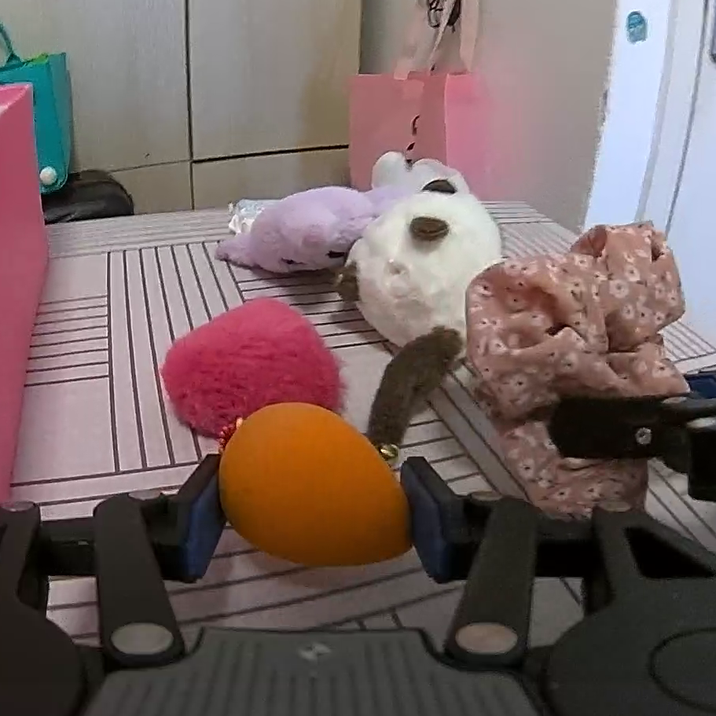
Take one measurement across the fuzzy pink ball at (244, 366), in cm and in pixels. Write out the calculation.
Physical span ≈ 6.0 cm
Opposite edges: (164, 383), (327, 349)
Span in pixels = √((327 - 164)² + (383 - 349)²) = 167 px
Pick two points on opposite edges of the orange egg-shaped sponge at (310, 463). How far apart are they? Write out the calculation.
Physical span ≈ 3.9 cm
Opposite edges: (306, 404), (319, 566)
Span in pixels = √((319 - 306)² + (566 - 404)²) = 163 px
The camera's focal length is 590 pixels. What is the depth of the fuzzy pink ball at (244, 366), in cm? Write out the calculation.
Depth = focal length · physical span / span in pixels = 590 · 6.0 / 167 = 21.2 cm
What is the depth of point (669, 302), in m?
0.176
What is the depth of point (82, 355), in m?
0.256
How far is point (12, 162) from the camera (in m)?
0.236
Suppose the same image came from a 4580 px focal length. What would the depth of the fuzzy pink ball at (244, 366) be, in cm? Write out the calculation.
Depth = focal length · physical span / span in pixels = 4580 · 6.0 / 167 = 164.6 cm
